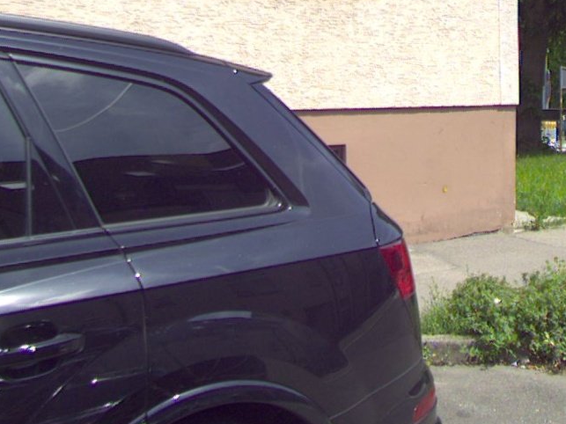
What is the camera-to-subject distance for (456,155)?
7.96m

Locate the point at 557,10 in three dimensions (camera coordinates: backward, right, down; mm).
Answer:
(-18064, 5854, -4121)

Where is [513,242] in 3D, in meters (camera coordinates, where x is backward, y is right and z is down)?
(-7.87, 2.08, 0.25)

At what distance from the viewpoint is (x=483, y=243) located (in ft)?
25.7

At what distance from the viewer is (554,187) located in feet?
37.7

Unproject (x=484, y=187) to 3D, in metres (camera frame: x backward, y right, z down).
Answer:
(-8.20, 1.90, -0.22)

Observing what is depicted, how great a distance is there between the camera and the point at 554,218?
29.7 ft

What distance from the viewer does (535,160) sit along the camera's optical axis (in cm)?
1521

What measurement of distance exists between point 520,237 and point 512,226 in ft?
1.27

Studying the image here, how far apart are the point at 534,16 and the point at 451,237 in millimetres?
11993

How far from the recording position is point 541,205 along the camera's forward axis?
862 cm

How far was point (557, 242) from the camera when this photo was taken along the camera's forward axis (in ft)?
26.2

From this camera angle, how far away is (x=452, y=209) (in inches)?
314

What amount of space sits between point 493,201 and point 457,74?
1257 millimetres

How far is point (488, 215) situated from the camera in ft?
27.1
